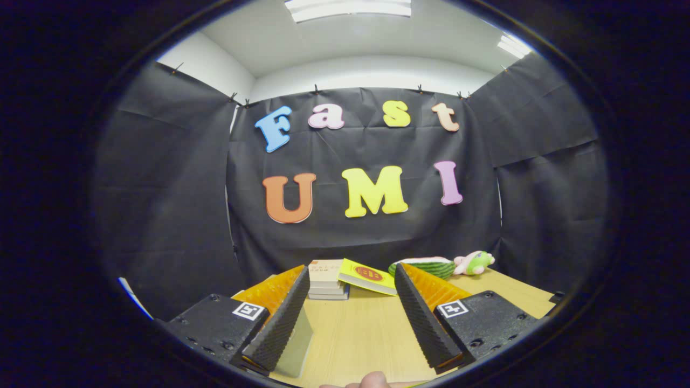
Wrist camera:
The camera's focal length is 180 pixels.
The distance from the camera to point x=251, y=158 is 100 cm.
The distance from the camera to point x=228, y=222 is 90 cm.
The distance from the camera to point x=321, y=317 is 47 cm.
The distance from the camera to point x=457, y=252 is 94 cm.
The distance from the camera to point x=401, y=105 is 106 cm.
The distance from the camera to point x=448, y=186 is 98 cm.
